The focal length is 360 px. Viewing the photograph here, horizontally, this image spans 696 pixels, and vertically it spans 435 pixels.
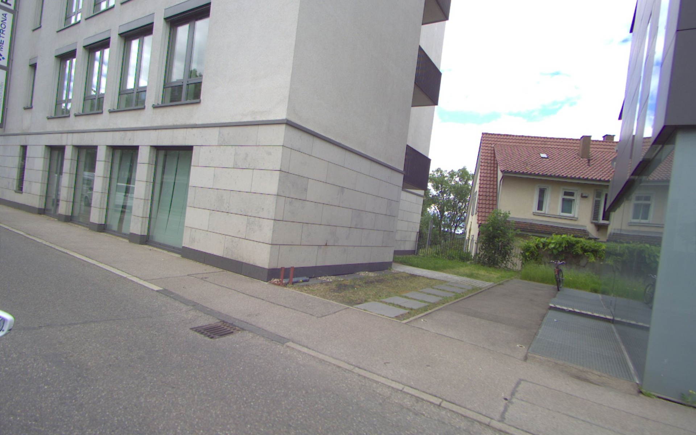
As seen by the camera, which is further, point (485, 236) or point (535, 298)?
point (485, 236)

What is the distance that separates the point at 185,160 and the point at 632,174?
35.0 ft

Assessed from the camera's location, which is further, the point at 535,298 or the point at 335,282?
the point at 535,298

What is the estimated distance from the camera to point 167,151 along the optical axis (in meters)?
10.5

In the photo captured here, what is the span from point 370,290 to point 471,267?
9.97 m

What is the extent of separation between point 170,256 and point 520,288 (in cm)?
1038

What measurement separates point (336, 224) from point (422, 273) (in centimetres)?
431

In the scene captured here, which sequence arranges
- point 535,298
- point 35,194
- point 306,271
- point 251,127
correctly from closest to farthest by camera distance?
point 251,127, point 306,271, point 535,298, point 35,194

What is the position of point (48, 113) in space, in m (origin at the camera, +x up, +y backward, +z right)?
(4.47, -14.58, -12.28)

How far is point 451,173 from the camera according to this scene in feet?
208

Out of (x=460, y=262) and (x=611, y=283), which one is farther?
(x=460, y=262)

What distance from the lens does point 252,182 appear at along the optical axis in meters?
7.93

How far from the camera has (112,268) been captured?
23.1 feet

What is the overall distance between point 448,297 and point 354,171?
13.2 feet

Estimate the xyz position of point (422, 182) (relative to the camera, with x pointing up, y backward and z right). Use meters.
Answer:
(1.71, -14.19, 2.89)

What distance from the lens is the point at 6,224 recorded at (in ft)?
36.7

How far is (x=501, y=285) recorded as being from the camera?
38.5ft

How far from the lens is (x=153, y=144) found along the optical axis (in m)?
10.2

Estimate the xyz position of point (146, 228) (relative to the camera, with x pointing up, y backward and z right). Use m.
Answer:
(-0.05, -10.45, -5.93)

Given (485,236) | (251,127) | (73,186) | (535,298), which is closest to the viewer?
(251,127)

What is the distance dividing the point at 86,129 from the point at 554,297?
16.4m

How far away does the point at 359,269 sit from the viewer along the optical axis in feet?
34.6

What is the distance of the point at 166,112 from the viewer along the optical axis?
988 cm
